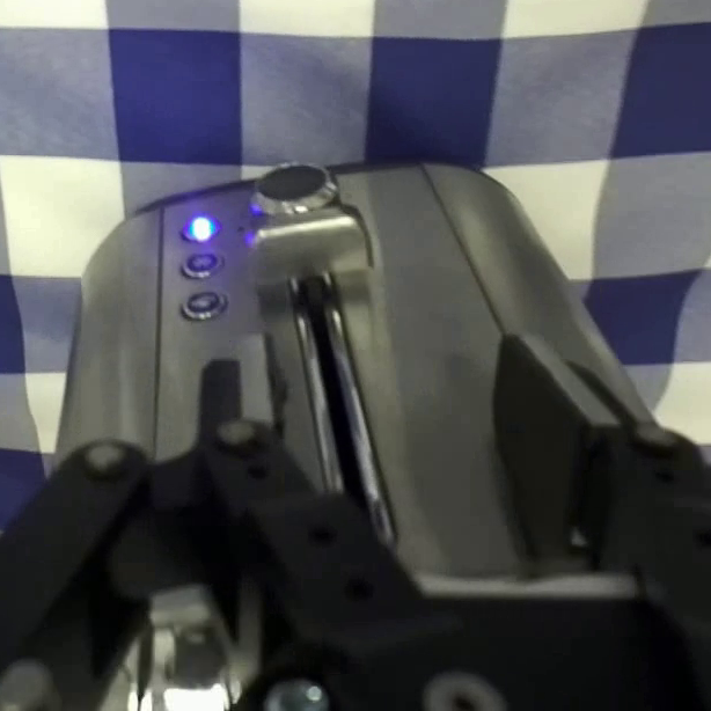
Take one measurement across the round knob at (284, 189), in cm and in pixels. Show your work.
Physical span ≈ 2.2 cm
Endpoints: (254, 191), (336, 187)
Apparent span = √((336 − 254)² + (191 − 187)²) = 82 px
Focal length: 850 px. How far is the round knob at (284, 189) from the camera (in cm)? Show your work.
Depth = focal length × physical span / apparent span = 850 × 2.2 / 82 = 22.8 cm
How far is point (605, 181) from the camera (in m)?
0.282
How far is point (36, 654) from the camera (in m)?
0.087
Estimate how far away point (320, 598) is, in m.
0.087
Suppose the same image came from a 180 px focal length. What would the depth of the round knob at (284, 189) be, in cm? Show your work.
Depth = focal length × physical span / apparent span = 180 × 2.2 / 82 = 4.8 cm
